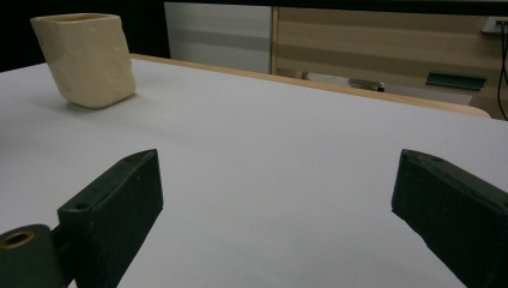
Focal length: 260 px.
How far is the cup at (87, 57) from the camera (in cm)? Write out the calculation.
Actual size ≈ 9.9 cm
Edge pixels: (50, 67), (127, 47)
Size in the image = √((127 - 50)² + (67 - 47)²) = 80 px
Depth = focal length · actual size / size in the image = 260 · 9.9 / 80 = 32.2 cm
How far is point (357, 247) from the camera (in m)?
0.171
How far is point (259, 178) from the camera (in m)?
0.232
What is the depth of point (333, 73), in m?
1.447
